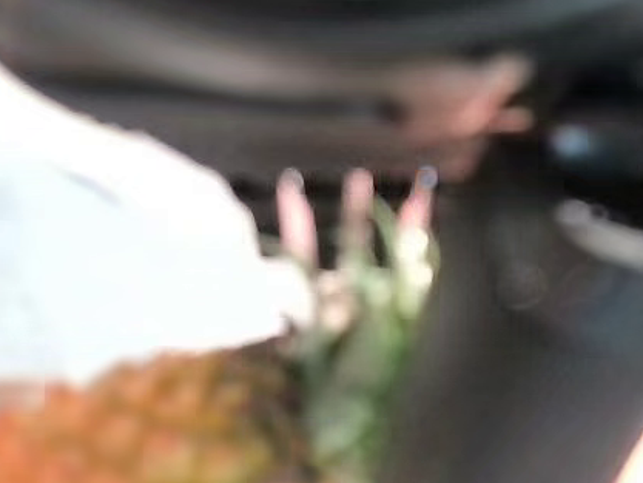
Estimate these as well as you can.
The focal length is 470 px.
Operator: Which is more close to camera, point (164,482) or point (535,159)? Reply in plain English.
Robot: I'd say point (535,159).
Operator: Camera distance of point (232,10)? Reply in plain English.
Robot: Depth: 1.8 inches.
Operator: distance from point (261,172) to point (535,159)? Reply in plain English.
Robot: Roughly 1.4 inches.
Operator: If I'm looking through this camera, how far away is point (563,425)? Reply in plain English.
Robot: It's roughly 2.2 inches from the lens.
Operator: How far would I have to move to get from point (514,440) to point (312,455) in a straight line? Reply in plain English.
Robot: Roughly 4.2 inches.
Operator: Which has the lower depth value, point (312,455) or point (514,440)? Reply in plain English.
Robot: The closer one is point (514,440).
Operator: How far off is point (261,172) from whoever took this picture? Reply in plain English.
Robot: About 2.6 inches from the camera.
Operator: How far off is point (563,425) from point (232,10)? Reply in plain English.
Robot: That's roughly 2.3 inches.
